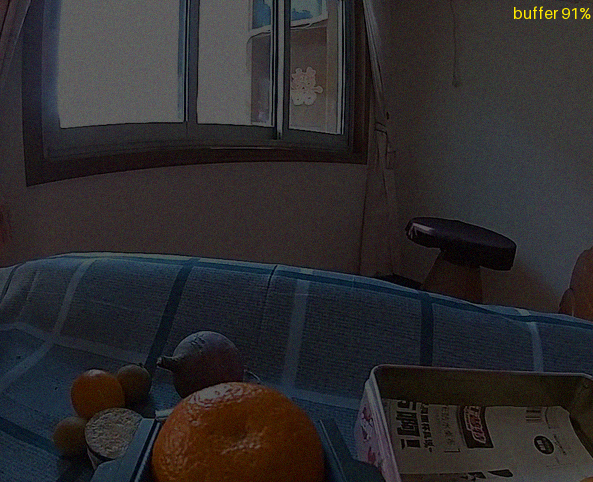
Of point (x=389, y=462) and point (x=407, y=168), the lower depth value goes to point (x=389, y=462).
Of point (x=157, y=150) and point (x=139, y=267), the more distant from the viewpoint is point (x=157, y=150).
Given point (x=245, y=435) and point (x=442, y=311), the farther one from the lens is point (x=442, y=311).
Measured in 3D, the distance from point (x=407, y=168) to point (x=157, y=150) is 1730mm.
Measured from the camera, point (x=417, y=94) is 2346mm away.
